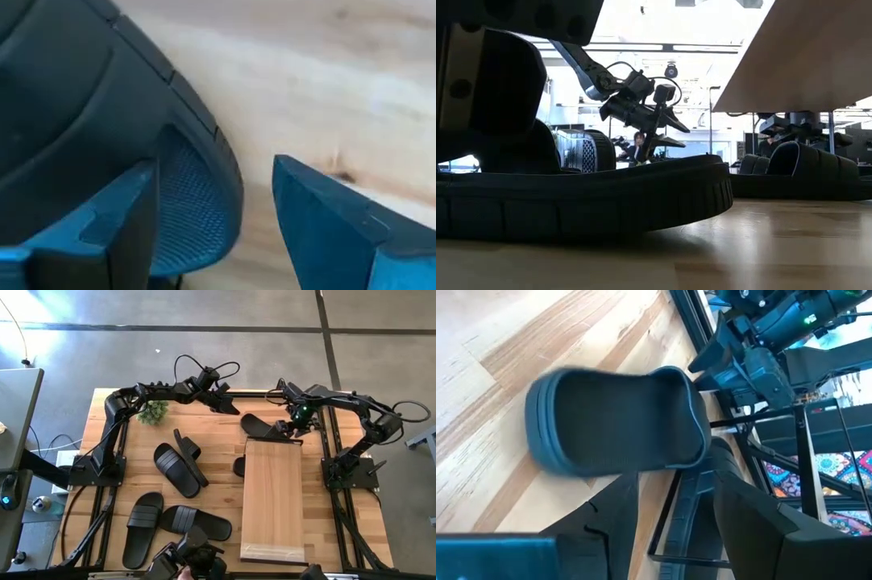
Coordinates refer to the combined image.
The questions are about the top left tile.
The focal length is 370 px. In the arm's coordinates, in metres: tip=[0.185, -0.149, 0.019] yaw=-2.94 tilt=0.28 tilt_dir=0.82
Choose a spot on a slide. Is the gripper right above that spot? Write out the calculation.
Slide: pixel (43, 130)
Where the gripper would land: (234, 113)
Offset right in the image: about -0.054 m
Offset up in the image: about 0.008 m (measured parallel to the ground, though from here the point appears below the landing spot)
Image right, in the arm's axes = (cos(yaw), sin(yaw)) = (cos(-2.94), sin(-2.94)) = (-0.980, -0.200)
Image up, in the arm's axes = (-sin(yaw), cos(yaw)) = (0.200, -0.980)
Move = offset right * image right + offset up * image up = -0.054 * (-0.980, -0.200) + 0.008 * (0.200, -0.980) = (0.055, 0.003) m
Target = tip + move = (0.185, -0.149) + (0.055, 0.003) = (0.240, -0.146) m
Distance to move = sqrt(0.055^2 + 0.003^2) = 0.055 m
Lined up (within 0.02 m)? 0.055 >= 0.02, so no
